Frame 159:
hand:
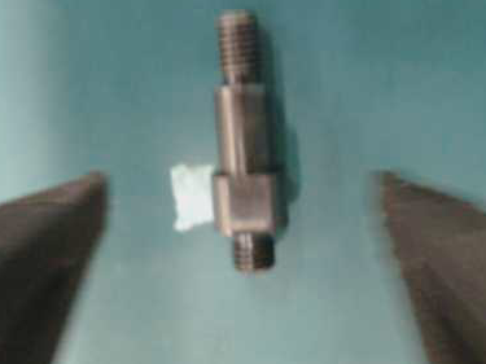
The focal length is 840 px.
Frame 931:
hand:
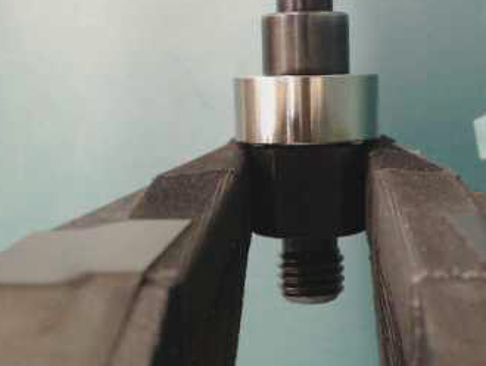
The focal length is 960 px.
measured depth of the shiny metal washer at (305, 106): 15.2 cm.
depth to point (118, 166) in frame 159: 21.6 cm.
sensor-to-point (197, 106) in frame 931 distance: 23.6 cm.
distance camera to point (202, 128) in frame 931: 23.4 cm.
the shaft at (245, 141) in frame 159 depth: 20.6 cm.
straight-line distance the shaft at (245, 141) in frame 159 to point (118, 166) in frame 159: 3.4 cm.
